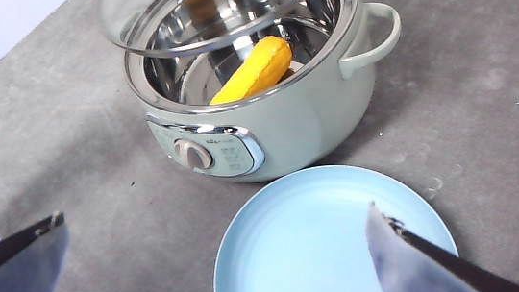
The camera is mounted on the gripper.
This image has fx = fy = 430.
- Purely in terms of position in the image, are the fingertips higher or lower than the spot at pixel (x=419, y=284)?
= higher
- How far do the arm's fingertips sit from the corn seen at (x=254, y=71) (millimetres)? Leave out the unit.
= 335
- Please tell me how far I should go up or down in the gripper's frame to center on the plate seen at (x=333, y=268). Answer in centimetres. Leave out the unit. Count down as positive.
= 16.6
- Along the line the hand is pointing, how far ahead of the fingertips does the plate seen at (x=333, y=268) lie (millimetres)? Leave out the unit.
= 205
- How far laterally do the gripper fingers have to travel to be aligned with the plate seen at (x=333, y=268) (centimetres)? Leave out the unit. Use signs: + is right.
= 9.7
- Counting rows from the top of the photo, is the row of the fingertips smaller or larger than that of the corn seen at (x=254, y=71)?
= larger
